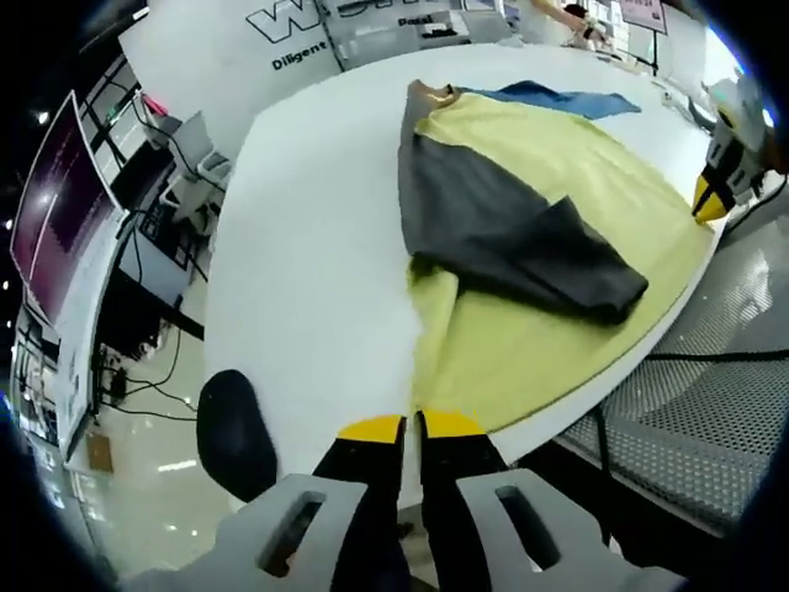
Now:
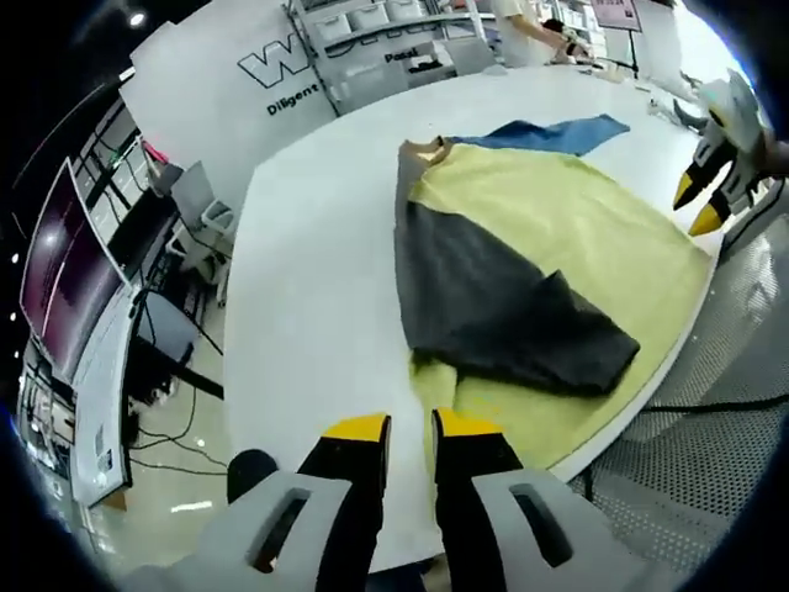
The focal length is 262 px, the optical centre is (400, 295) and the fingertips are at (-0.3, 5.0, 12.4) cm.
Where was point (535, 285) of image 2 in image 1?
[542, 211]
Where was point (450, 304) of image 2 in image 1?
[455, 218]
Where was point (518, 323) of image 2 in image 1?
[526, 239]
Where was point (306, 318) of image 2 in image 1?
[300, 234]
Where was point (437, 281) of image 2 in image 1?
[441, 198]
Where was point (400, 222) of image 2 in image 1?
[405, 148]
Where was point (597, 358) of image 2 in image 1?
[607, 282]
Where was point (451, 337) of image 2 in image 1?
[455, 246]
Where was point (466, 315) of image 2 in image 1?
[471, 228]
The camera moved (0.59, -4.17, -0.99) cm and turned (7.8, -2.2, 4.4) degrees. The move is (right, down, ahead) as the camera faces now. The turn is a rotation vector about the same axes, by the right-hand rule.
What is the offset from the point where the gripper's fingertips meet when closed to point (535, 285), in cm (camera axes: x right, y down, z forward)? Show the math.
Match in image 1: (542, 211)
Lens distortion: too large to triangulate
Depth by eye ≈ 18.5 cm
Right of the camera ≈ 10.5 cm
Down from the camera ≈ -0.8 cm
From the fingertips = (right, down, depth) − fingertips = (10.5, -0.8, 18.5) − (-0.3, 5.0, 12.4) = (10.8, -5.8, 6.1) cm
Between the fingers? no
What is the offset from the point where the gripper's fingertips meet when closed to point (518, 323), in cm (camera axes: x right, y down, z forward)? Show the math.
Match in image 1: (526, 239)
Lens distortion: too large to triangulate
Depth by eye ≈ 16.7 cm
Right of the camera ≈ 8.1 cm
Down from the camera ≈ 2.0 cm
From the fingertips = (right, down, depth) − fingertips = (8.1, 2.0, 16.7) − (-0.3, 5.0, 12.4) = (8.4, -3.0, 4.3) cm
Between the fingers? no
